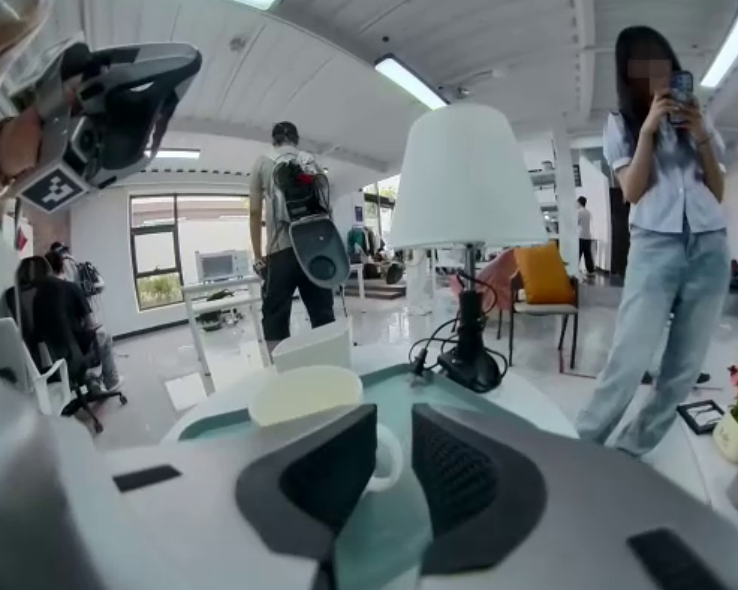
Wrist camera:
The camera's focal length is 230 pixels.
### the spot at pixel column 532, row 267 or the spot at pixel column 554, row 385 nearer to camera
spot at pixel column 554, row 385

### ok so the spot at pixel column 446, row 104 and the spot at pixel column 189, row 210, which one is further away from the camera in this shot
spot at pixel column 189, row 210

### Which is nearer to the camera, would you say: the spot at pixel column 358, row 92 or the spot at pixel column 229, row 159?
spot at pixel column 358, row 92

